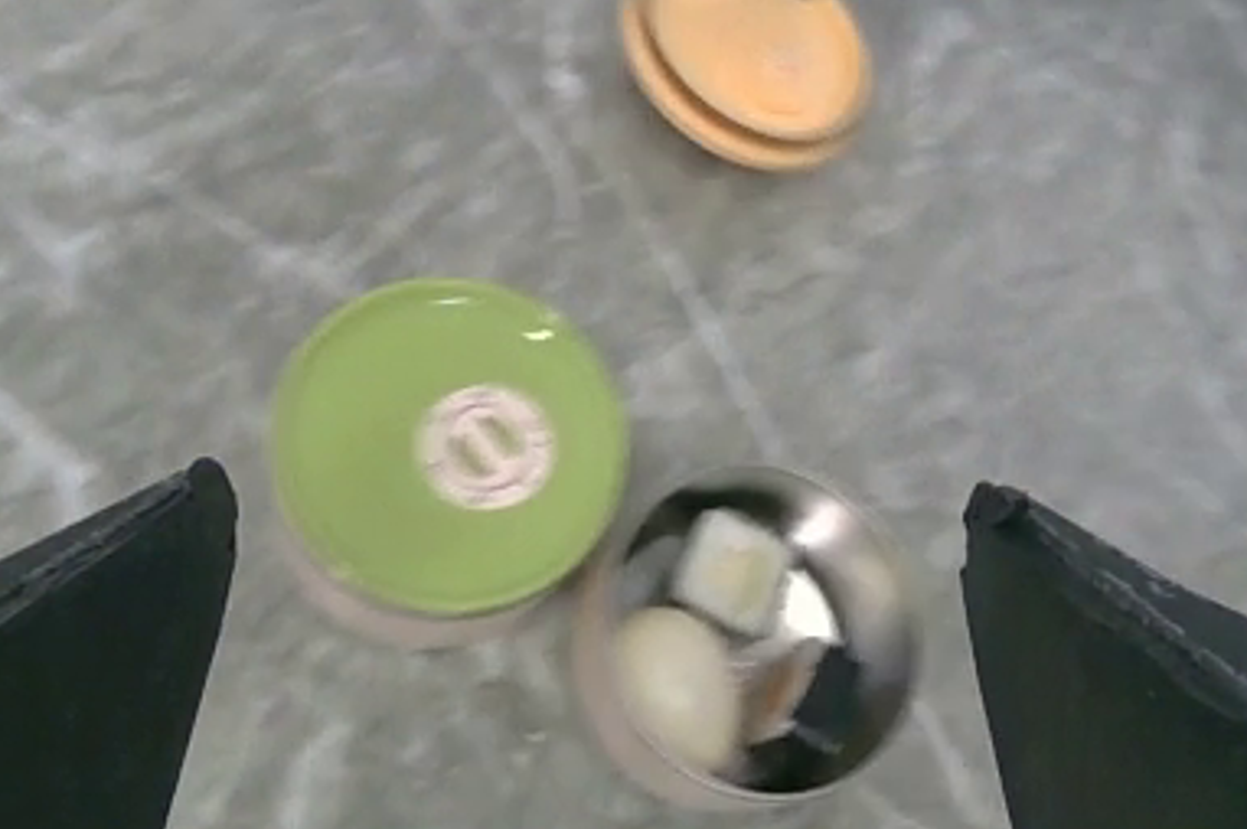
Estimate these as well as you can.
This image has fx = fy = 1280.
In this image, is the green lid at x=448, y=422 narrower than 8 centimetres?
No
Let me know the depth of the green lid at x=448, y=422. I need it in centimeters. Digits only.
42.4
